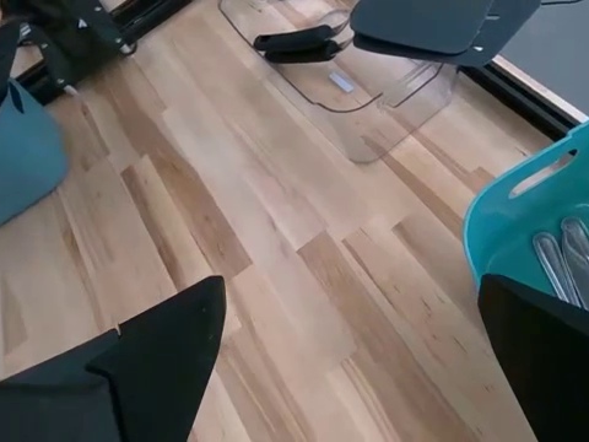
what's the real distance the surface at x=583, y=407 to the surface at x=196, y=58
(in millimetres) roughly 633 mm
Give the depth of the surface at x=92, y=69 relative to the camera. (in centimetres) About 64.7 cm from the camera.
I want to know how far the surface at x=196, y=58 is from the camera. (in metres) Depth: 0.602 m.
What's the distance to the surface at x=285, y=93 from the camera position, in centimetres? Estimated at 51.9 cm.
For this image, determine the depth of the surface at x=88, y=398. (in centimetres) It's about 5.4 cm away.
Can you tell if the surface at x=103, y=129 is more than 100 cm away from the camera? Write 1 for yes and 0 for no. 0
